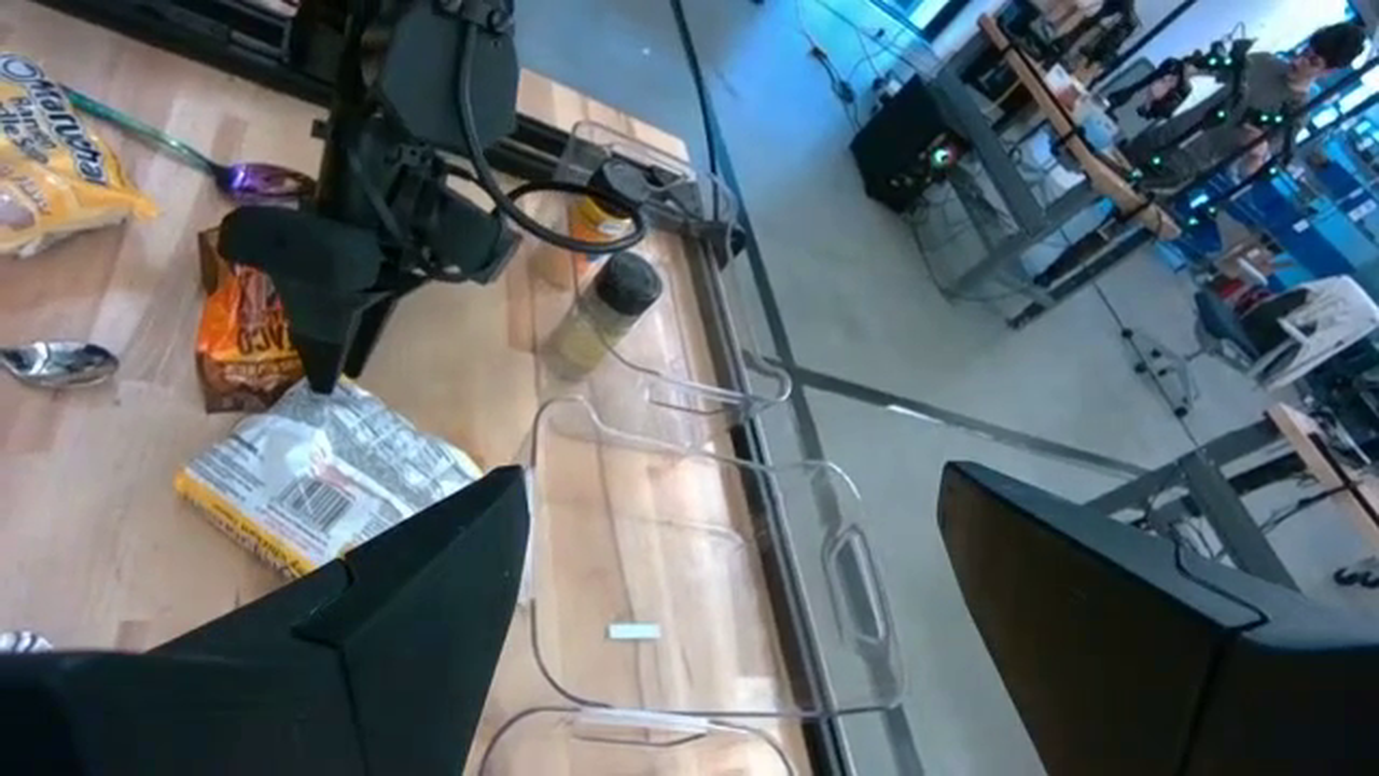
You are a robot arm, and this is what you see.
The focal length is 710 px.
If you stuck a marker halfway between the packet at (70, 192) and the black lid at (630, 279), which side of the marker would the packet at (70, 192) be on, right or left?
left
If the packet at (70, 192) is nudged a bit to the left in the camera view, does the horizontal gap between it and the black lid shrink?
no
